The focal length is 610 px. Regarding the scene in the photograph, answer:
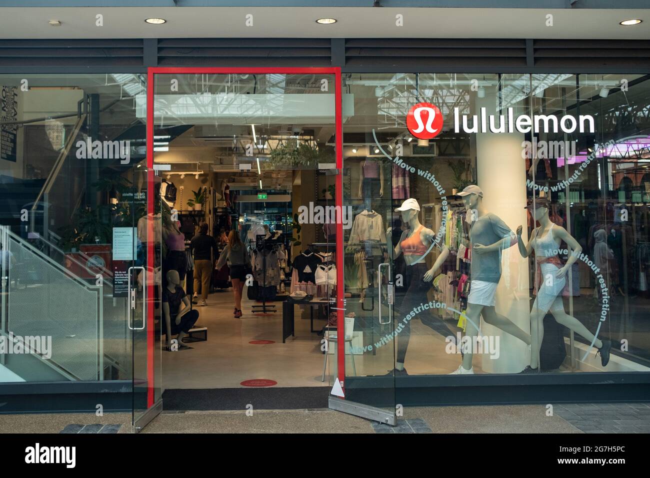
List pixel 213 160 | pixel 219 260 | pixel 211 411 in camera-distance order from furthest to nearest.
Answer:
pixel 219 260
pixel 213 160
pixel 211 411

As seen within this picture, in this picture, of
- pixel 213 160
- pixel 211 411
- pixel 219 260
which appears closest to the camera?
pixel 211 411

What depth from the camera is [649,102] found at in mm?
5637

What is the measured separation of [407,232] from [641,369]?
250 cm

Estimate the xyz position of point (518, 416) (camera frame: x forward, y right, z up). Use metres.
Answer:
(5.00, 1.59, -1.46)

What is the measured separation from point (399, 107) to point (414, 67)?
0.38 meters

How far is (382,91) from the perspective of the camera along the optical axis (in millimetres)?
5484

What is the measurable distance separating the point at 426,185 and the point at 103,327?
3.12 metres

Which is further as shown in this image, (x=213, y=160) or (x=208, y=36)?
(x=213, y=160)

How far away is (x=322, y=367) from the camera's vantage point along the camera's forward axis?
689cm

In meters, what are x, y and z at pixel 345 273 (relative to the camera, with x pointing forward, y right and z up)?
(5.43, 0.19, -0.31)

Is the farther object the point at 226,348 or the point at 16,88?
the point at 226,348

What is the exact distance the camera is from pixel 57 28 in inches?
199

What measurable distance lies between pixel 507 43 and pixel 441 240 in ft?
6.16

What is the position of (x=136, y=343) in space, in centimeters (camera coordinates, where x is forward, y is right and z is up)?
(497, -154, -85)

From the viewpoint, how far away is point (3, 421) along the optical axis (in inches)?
195

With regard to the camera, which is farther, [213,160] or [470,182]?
[213,160]

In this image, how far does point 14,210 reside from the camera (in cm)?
538

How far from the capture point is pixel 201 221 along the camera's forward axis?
49.9 feet

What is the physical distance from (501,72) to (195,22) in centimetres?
273

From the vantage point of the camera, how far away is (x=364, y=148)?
5.48 metres

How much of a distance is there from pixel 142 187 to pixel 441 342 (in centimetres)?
296

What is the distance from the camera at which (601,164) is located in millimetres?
5594
